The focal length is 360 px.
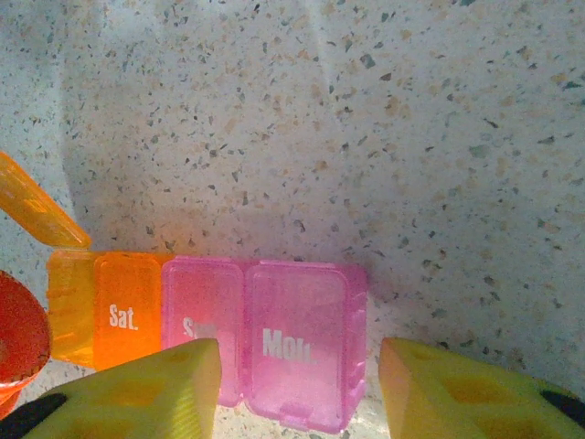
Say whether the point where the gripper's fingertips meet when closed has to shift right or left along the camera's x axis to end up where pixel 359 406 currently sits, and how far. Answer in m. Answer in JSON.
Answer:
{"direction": "right", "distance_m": 0.017}

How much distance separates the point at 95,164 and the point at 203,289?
0.090m

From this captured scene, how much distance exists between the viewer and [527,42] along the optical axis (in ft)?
0.281

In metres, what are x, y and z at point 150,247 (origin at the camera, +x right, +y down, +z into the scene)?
(-0.055, 0.009, 0.137)

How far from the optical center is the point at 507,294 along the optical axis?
8.7cm

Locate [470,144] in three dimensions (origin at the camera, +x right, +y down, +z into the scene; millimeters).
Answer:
(45, -20, 91)

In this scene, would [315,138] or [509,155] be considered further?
[315,138]

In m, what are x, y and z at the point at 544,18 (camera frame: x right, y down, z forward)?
(0.060, -0.049, 0.085)

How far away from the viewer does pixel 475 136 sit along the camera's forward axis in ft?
0.297

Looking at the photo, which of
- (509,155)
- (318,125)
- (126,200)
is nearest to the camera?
(509,155)

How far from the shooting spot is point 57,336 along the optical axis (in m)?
0.122

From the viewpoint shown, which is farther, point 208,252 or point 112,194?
point 112,194

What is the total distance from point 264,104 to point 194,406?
0.089m

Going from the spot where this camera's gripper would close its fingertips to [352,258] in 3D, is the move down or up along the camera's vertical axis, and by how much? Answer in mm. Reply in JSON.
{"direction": "up", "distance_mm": 24}

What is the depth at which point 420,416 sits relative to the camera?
0.066 metres

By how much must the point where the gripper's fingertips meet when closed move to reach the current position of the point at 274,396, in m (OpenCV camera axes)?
(-0.006, 0.011, 0.002)

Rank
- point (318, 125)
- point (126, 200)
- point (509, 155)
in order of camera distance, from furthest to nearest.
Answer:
1. point (126, 200)
2. point (318, 125)
3. point (509, 155)

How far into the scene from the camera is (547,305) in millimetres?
83

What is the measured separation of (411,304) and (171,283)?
68mm

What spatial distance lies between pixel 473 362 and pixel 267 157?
0.263 feet

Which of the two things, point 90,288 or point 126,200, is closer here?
point 90,288

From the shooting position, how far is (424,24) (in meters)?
0.096

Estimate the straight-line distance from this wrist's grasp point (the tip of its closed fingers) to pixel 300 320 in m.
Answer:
0.010

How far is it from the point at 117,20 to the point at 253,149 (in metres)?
0.089

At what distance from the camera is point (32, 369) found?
0.323 ft

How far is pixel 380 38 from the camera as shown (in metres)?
0.101
